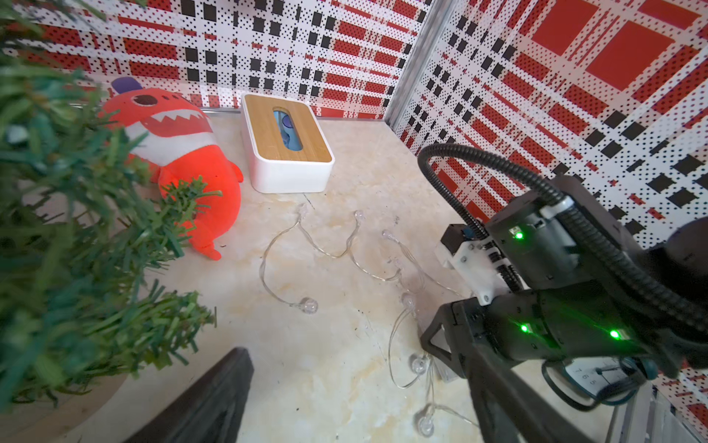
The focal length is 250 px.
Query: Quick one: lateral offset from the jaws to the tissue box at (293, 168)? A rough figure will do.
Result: Left 10 centimetres
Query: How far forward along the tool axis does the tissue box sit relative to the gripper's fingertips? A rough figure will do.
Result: Roughly 30 centimetres
